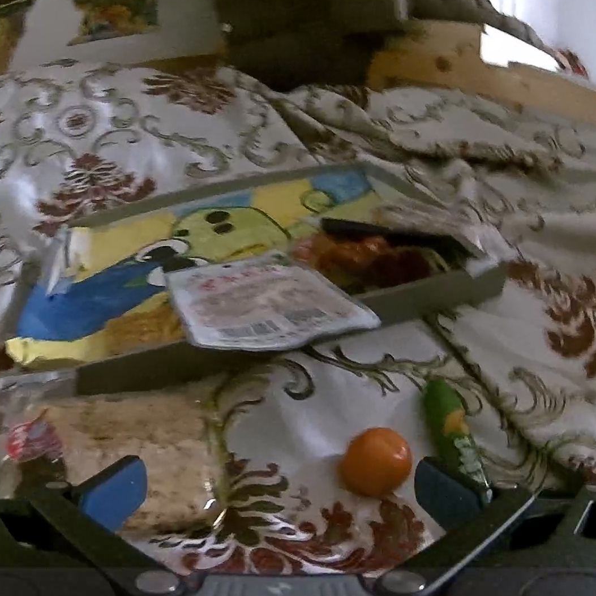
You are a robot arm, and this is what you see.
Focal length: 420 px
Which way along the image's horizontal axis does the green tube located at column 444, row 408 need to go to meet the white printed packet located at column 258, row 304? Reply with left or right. left
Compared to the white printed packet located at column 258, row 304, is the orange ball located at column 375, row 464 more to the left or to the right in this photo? right
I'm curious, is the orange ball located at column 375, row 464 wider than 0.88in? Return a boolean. true
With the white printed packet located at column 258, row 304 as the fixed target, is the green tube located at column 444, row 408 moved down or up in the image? up
